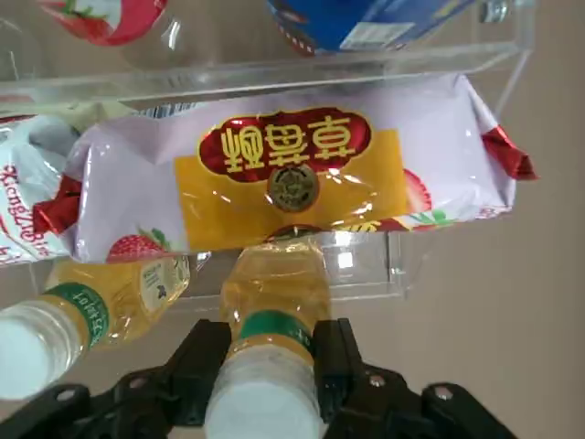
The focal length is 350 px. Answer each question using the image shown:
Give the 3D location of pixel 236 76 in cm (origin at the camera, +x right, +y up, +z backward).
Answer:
(-2.3, 5.7, -13.6)

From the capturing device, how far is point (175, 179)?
125 millimetres

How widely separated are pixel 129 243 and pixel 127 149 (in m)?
0.03

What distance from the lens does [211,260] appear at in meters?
0.32

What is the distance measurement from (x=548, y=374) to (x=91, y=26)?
1.432 ft

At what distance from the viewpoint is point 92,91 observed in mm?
141

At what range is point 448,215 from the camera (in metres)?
0.14

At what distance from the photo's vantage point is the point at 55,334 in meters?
0.16

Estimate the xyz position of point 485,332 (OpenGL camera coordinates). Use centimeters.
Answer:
(17.8, -10.2, -32.8)

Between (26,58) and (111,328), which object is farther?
(26,58)

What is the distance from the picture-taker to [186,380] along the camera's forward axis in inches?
4.05

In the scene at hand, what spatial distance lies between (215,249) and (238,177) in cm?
2.7

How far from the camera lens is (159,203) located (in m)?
0.13

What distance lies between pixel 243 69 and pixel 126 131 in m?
0.05

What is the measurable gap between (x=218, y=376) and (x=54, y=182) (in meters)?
0.10

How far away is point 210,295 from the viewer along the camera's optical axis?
0.32 metres

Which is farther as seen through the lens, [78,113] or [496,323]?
[496,323]

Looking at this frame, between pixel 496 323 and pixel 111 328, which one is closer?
pixel 111 328

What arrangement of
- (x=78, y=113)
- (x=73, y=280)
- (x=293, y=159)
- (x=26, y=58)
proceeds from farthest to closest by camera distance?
(x=26, y=58)
(x=73, y=280)
(x=78, y=113)
(x=293, y=159)

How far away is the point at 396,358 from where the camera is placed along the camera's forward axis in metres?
0.33

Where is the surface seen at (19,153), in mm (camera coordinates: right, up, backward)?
(-104, 27, -133)

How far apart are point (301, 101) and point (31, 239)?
0.12 metres

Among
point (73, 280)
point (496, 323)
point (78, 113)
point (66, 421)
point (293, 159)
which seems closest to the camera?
point (66, 421)
